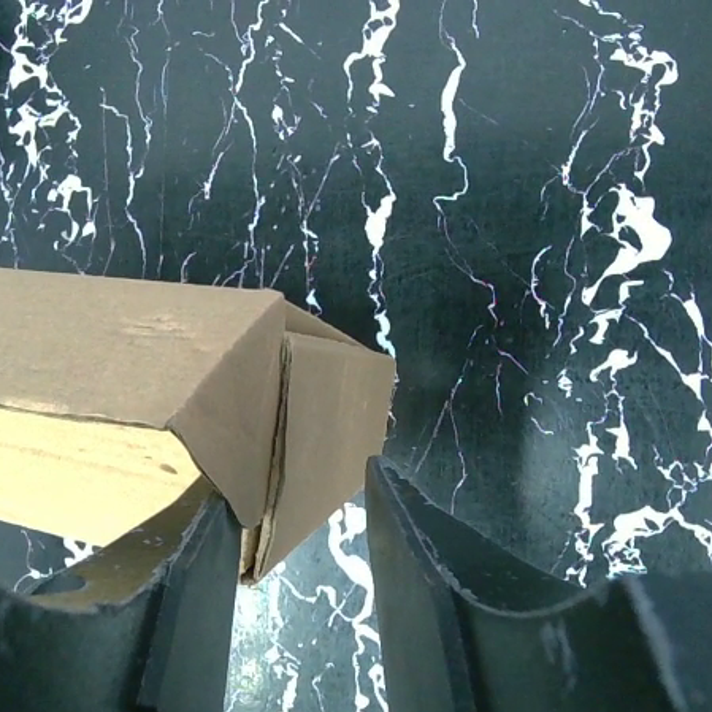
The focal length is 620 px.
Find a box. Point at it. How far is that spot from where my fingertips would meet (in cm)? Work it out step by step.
Where the fingertips would meet: pixel (303, 468), depth ≈ 14.9 cm
Box: pixel (53, 403), depth ≈ 12.1 cm
Ahead = object depth − fingertip depth = 12.1 − 14.9 = -2.8 cm
Right of the fingertips ≈ -4.9 cm
Down from the fingertips ≈ -1.6 cm
Distance = √(ahead² + right² + down²) = √((-2.8)² + (-4.9)² + (-1.6)²) = 5.9 cm
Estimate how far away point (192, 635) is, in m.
0.09
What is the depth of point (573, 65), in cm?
30.0
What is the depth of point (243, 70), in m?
0.34
